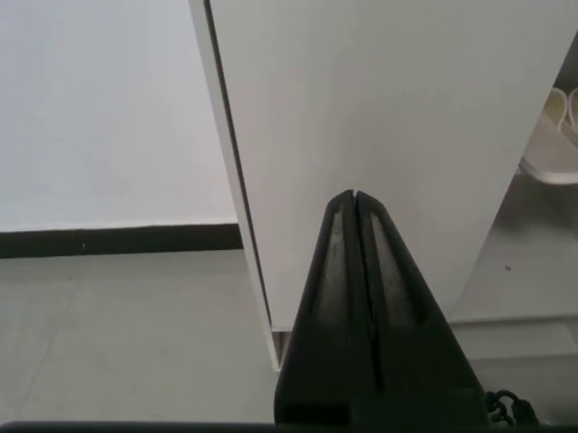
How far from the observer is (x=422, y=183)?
38.8 centimetres

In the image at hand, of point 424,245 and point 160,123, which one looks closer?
point 424,245

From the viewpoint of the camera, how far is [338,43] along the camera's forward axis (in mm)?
292

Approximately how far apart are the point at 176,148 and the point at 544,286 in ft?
2.209

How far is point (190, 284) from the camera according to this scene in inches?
33.48

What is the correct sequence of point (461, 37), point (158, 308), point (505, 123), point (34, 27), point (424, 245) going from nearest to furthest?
point (461, 37), point (505, 123), point (424, 245), point (34, 27), point (158, 308)

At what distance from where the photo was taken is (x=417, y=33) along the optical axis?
0.938 feet

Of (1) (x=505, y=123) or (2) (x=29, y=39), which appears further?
(2) (x=29, y=39)

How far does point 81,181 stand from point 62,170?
0.118ft

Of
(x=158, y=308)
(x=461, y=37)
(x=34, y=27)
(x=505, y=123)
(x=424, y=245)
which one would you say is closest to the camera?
(x=461, y=37)

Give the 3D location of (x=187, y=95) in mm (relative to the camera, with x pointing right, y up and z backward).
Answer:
(-163, 196, -659)

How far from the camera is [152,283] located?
86.0 centimetres

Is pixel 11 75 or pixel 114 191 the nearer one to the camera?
pixel 11 75

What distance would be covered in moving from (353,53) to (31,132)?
2.105 ft

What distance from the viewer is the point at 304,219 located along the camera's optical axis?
419 mm

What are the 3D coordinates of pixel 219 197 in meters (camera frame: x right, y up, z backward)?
(-0.137, 0.037, -0.809)

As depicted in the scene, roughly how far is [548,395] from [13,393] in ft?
3.054

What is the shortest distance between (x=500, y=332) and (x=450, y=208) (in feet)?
1.424

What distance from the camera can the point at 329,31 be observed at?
28.6cm

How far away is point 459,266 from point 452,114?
225 millimetres

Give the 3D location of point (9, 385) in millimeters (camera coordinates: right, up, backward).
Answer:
(-492, -299, -737)

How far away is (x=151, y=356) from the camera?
751mm

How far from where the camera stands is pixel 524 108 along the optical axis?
12.88 inches
